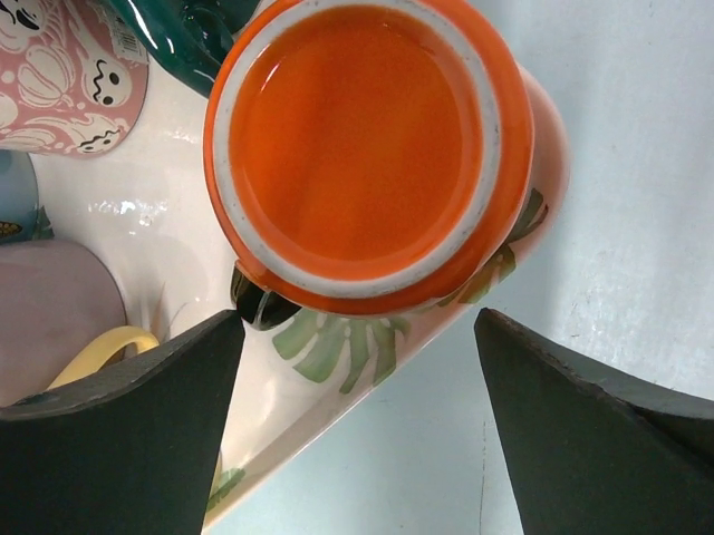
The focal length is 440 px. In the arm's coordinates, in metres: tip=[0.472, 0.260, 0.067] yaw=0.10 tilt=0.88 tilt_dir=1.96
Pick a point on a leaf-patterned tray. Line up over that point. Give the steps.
Leaf-patterned tray: pixel (310, 368)
Where the gripper would land: (392, 303)
Offset right in the picture ≈ -0.039 m
Offset up in the picture ≈ -0.032 m
Picture right, in the arm's axes = (cos(yaw), sin(yaw)) = (cos(0.10), sin(0.10)) = (0.995, 0.100)
Picture up, in the arm's axes = (-sin(yaw), cos(yaw)) = (-0.100, 0.995)
Move = offset right × picture right + offset up × picture up = -0.039 × (0.995, 0.100) + (-0.032) × (-0.100, 0.995) = (-0.036, -0.036) m
Goal = tip + move = (0.472, 0.260) + (-0.036, -0.036) = (0.436, 0.224) m
Distance to move = √((-0.036)² + (-0.036)²) = 0.051 m
Lined up already (within 0.02 m)? 0.051 ≥ 0.02, so no
